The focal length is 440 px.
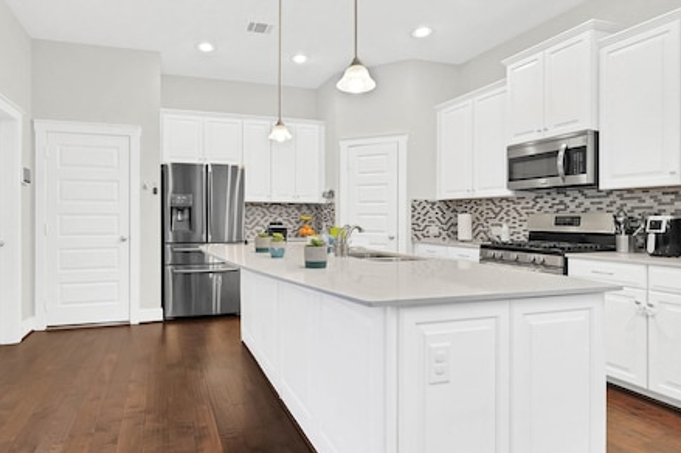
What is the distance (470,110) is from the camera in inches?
188

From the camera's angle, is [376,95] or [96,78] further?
[376,95]

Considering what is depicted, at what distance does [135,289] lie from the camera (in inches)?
176

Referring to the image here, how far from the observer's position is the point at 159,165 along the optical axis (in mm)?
4572

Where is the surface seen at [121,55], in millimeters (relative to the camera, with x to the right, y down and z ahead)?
(-2346, -1837, 4344)

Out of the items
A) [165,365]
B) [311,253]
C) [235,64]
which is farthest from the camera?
[235,64]

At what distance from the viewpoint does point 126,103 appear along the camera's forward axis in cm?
438

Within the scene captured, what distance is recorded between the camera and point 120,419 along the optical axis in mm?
2326

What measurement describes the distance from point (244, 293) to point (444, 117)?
303 centimetres

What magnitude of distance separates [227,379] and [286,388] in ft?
2.26

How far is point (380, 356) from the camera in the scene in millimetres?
1456

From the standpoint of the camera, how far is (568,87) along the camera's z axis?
358cm

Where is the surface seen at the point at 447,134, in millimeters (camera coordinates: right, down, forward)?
(1162, -1040, 5079)

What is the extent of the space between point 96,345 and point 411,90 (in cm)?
424

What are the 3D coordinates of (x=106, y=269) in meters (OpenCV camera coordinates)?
(-2.52, 0.46, 4.37)

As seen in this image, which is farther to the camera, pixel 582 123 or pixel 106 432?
pixel 582 123

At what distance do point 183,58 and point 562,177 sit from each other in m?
3.95

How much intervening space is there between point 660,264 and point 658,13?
186 centimetres

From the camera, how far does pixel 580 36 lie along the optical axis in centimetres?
346

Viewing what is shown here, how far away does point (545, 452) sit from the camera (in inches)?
66.8

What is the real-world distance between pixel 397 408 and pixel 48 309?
165 inches

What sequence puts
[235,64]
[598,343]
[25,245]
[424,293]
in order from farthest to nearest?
[235,64]
[25,245]
[598,343]
[424,293]

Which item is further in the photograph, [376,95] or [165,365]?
[376,95]
